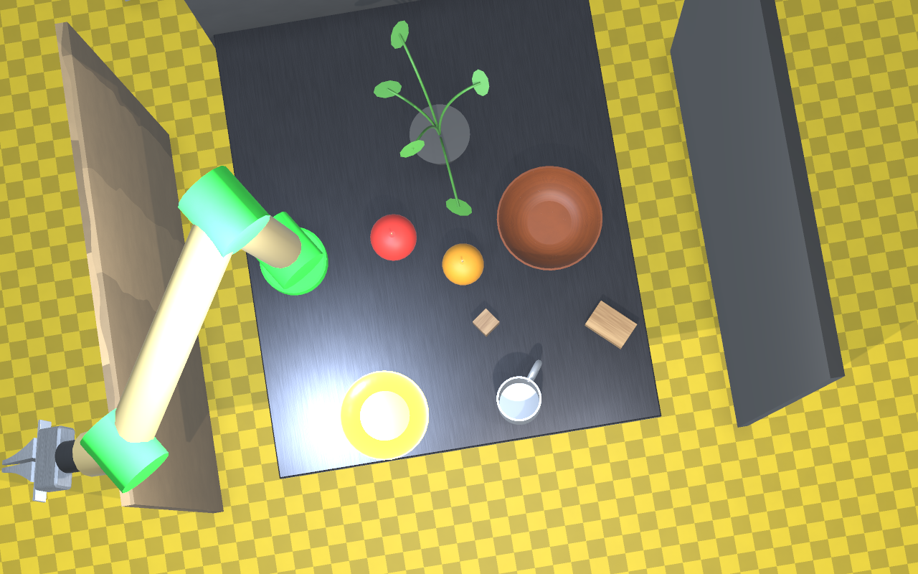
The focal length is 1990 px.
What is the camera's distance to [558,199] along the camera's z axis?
320.3 cm

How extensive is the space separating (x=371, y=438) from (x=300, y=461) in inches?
4.71

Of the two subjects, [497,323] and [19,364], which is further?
[19,364]

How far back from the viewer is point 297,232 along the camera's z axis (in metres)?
3.05

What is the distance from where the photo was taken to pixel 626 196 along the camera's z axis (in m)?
3.96

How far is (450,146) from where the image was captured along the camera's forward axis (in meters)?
3.14

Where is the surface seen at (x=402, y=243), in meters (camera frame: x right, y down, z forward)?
(-0.089, -0.069, 3.145)

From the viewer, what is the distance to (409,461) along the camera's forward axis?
3.91 metres

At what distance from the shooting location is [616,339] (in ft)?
10.35

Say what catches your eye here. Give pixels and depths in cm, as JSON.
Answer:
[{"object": "block", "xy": [610, 324], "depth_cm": 315.7}, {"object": "bowl", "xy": [549, 218], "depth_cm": 320.1}]

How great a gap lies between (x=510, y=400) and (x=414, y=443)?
16.7 centimetres

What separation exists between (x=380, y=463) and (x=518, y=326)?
0.82 meters

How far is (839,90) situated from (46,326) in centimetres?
164.9

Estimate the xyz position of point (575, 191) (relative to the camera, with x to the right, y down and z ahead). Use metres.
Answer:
(0.187, -0.153, 3.187)

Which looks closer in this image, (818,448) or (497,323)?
(497,323)

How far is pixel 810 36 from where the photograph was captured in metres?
3.98

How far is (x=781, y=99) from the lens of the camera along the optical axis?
2732 mm

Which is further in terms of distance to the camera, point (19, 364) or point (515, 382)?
point (19, 364)
